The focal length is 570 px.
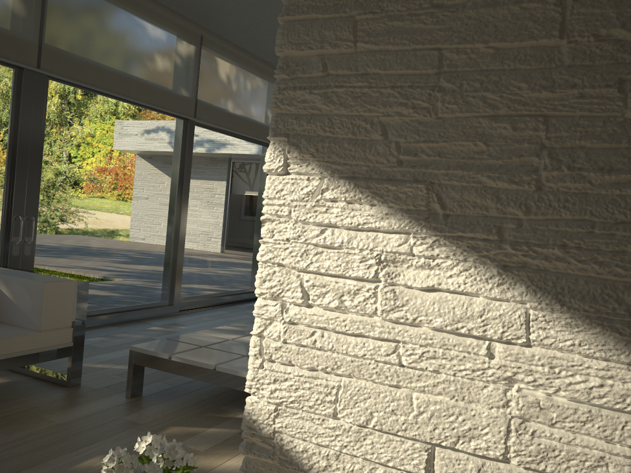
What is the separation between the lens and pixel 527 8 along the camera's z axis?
36.7 inches

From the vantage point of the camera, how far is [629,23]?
864mm

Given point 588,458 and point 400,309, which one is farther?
point 400,309

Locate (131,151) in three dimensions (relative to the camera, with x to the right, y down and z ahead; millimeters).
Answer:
(-1731, -802, 5387)

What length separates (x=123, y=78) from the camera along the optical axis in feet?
16.9

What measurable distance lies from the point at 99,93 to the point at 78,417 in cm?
301

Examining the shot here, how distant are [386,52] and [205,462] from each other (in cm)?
216

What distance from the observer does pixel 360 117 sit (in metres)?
1.06

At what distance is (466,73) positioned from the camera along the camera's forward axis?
98 cm

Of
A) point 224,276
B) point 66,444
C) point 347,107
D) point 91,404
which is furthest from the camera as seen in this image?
point 224,276

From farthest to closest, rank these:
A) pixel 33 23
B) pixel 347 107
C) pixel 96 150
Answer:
pixel 96 150
pixel 33 23
pixel 347 107

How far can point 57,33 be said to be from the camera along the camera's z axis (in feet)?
14.7

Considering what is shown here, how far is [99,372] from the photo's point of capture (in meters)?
3.83

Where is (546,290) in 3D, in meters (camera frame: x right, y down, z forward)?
(0.37, 0.09, 0.92)

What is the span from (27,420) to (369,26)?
274 centimetres

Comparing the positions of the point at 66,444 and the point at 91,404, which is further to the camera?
the point at 91,404

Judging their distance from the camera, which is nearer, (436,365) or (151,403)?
(436,365)

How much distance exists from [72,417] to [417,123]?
8.89 ft

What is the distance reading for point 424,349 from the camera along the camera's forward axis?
1.00 metres

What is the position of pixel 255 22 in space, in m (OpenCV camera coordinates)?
(-0.60, -2.14, 5.73)

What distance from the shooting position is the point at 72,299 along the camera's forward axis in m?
3.40

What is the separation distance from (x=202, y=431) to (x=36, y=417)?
85cm

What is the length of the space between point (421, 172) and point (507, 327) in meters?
0.30
